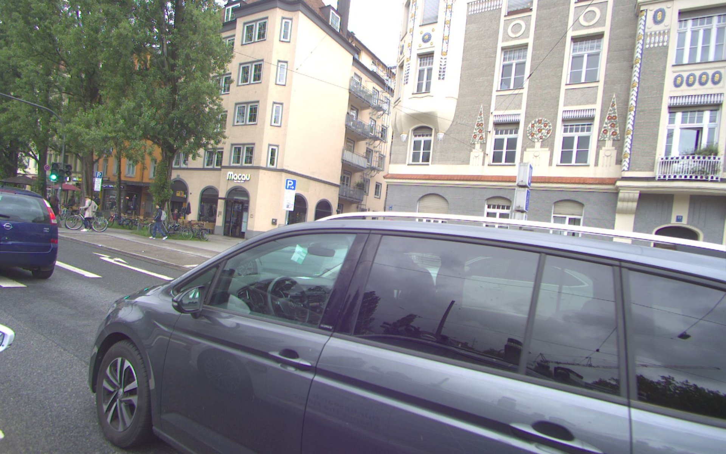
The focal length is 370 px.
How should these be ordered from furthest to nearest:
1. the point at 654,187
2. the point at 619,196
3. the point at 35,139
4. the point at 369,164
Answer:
the point at 369,164, the point at 35,139, the point at 619,196, the point at 654,187

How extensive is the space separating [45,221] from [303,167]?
22.8m

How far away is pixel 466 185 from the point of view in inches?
785

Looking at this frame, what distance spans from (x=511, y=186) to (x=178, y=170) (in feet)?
94.3

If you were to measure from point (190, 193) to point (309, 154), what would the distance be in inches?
468

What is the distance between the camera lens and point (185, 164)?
3629cm

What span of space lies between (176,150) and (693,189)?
81.0 ft

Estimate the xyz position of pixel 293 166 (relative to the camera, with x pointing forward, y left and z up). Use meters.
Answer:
(27.86, 5.34, 5.08)

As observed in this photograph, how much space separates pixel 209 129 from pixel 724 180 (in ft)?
75.4

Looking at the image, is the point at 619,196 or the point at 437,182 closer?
the point at 619,196

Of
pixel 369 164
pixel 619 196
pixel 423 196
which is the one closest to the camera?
pixel 619 196

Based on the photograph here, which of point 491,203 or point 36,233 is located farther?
point 491,203

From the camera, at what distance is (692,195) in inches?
599

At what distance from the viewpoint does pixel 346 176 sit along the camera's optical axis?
3599cm

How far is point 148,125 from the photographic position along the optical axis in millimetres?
18557

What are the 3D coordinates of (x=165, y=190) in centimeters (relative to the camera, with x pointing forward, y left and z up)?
(2113, 1130, 254)

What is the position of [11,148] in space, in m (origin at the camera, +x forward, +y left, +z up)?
(35.76, 33.85, 8.15)

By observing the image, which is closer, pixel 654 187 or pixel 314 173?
pixel 654 187

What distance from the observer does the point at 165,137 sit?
19908 millimetres

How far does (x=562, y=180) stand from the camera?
57.6 ft

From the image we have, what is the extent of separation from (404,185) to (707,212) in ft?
44.4

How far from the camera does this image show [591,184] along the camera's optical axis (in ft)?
55.4

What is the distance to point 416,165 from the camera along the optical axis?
21563mm
